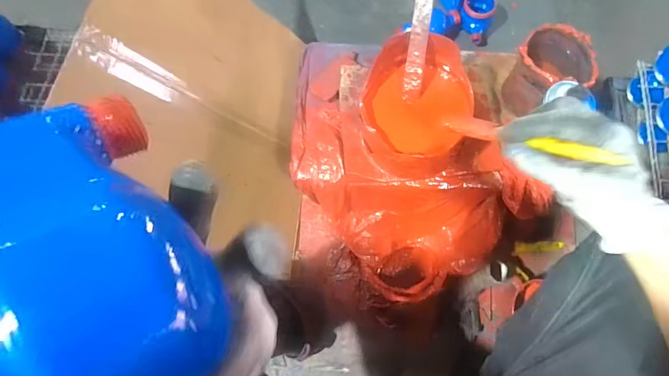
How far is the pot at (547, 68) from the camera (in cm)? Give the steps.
Edges: (500, 91), (595, 53)
Real size ≈ 16.1 cm
Apparent size = sqrt((595 - 500)^2 + (91 - 53)^2) = 102 px
Focal length ≈ 390 px
Distance from the camera = focal length * real size / apparent size = 390 * 16.1 / 102 = 61.6 cm
